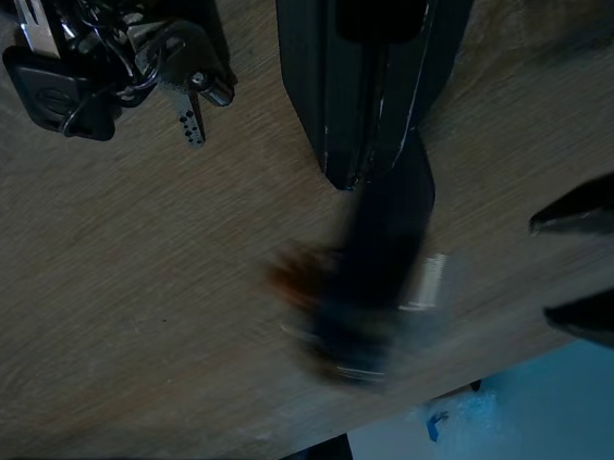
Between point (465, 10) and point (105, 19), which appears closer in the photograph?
point (465, 10)

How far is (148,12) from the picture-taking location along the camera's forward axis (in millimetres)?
139

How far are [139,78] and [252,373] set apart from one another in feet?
0.787

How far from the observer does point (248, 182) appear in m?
0.191

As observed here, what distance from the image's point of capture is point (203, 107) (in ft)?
0.534

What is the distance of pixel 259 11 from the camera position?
145mm

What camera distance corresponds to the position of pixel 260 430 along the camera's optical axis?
0.425m

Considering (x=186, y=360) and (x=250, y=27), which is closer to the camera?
(x=250, y=27)

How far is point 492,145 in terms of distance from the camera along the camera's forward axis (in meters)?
0.200

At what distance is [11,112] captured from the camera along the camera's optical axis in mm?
150

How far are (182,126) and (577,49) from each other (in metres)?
0.161

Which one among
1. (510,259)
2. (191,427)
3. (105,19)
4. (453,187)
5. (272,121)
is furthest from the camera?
(191,427)

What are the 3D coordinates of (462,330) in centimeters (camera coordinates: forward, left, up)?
(33.7, -12.1, -7.8)

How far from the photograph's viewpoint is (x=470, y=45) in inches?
6.63

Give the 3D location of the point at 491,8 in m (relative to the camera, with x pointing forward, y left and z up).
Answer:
(0.161, -0.068, 0.082)

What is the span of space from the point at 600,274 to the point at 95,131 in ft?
1.089

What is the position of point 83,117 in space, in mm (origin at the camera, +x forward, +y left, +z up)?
(154, 78, 39)

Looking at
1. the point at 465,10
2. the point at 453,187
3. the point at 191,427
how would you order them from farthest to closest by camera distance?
the point at 191,427
the point at 453,187
the point at 465,10

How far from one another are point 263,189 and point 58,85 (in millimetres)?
86

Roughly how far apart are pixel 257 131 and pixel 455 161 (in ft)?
0.309

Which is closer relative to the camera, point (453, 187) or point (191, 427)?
point (453, 187)

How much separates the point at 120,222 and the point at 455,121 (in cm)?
15.4

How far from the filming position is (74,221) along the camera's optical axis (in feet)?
0.631
